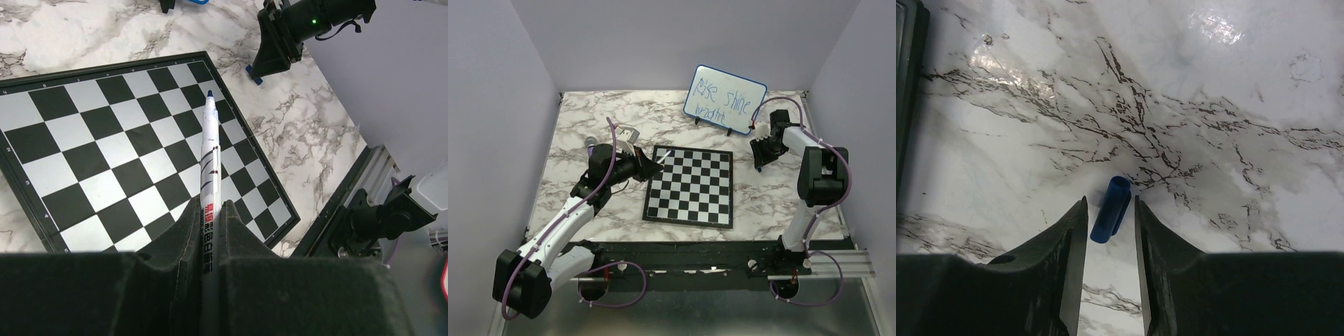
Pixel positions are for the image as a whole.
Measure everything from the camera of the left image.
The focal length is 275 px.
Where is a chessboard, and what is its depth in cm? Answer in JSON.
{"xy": [126, 147], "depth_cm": 31.7}
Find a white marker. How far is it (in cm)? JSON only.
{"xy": [210, 150], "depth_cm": 13.4}
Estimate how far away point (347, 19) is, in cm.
39.6
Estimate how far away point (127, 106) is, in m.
0.34
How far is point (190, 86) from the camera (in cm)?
40.3
